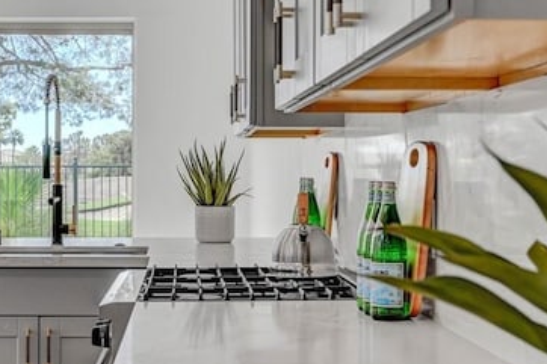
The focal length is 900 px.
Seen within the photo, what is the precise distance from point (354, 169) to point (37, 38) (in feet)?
12.0

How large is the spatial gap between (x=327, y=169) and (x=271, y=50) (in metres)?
0.44

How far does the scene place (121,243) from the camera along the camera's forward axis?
3.69 metres

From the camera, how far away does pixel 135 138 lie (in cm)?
552

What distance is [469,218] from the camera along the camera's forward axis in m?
1.53

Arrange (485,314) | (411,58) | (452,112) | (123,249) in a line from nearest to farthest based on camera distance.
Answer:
(485,314) → (411,58) → (452,112) → (123,249)

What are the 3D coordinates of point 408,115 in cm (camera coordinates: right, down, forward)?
(28, -14, 191)

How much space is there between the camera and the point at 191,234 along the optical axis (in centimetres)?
559

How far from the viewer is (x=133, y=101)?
5.54 meters

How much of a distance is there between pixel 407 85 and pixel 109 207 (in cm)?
443

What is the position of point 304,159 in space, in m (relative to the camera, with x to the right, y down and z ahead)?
(0.12, -0.09, 3.48)

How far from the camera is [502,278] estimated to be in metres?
0.55

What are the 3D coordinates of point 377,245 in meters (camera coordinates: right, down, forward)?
(0.20, 0.12, 1.76)

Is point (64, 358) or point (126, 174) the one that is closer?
point (64, 358)

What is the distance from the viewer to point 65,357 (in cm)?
309

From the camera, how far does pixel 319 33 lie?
140 centimetres

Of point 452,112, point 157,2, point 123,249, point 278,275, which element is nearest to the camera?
point 452,112

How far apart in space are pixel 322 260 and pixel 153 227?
326cm

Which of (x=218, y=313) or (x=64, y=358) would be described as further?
(x=64, y=358)

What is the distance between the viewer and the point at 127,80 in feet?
18.4

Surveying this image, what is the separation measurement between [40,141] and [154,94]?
0.79 meters

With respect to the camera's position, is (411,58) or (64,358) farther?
(64,358)

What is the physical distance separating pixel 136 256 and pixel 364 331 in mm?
1741
